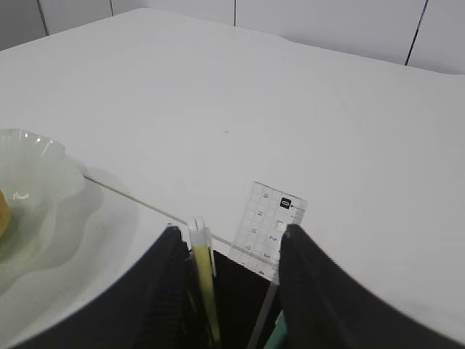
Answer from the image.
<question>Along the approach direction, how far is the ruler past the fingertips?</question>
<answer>56 mm</answer>
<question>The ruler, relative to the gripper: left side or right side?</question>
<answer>right</answer>
